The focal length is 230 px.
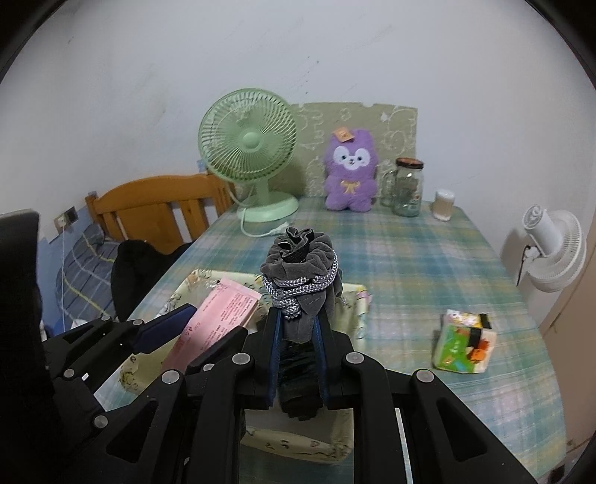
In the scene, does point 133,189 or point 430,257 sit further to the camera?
point 133,189

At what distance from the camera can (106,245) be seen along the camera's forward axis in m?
0.84

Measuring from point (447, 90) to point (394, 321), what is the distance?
627mm

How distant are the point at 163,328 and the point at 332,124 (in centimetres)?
62.0

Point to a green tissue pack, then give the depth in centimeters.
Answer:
(464,344), 19.6 centimeters

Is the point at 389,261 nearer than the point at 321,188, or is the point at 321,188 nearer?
the point at 389,261

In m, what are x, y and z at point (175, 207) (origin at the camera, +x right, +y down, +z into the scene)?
(-0.473, -0.192, 0.800)

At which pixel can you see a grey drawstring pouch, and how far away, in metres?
[302,276], 0.109 metres

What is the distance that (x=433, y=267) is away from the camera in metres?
0.37

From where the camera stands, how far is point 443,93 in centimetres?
41.2

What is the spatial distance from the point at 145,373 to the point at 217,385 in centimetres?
17.0

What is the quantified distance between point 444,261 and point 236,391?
437 millimetres

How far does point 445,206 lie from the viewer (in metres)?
0.49

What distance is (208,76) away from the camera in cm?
50.6

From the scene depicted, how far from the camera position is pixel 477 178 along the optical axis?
517mm

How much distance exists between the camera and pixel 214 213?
30.86 inches

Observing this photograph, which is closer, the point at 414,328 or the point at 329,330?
the point at 329,330

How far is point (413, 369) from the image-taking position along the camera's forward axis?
0.23 meters

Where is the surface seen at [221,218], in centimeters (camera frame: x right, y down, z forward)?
(-21.3, -10.9, 62.0)
